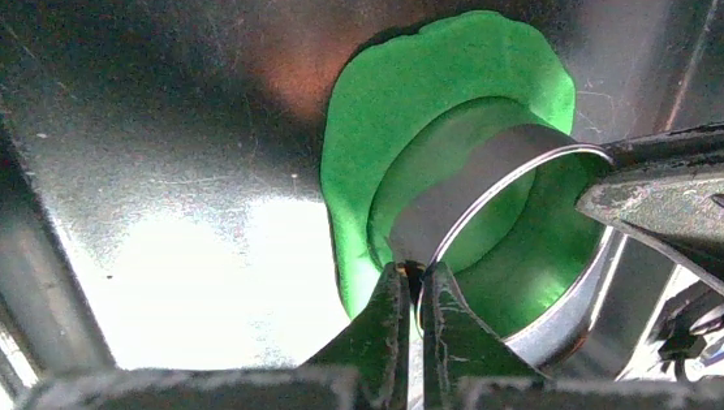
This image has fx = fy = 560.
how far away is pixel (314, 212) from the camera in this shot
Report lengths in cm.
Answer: ~14.6 centimeters
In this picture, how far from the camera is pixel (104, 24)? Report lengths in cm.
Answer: ~9.8 centimeters
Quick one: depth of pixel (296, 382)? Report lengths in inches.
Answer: ~1.4 inches
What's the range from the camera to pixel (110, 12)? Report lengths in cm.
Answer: ~9.7 centimeters
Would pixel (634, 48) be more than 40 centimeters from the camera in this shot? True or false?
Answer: False
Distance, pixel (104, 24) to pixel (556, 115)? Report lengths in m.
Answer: ~0.123 meters
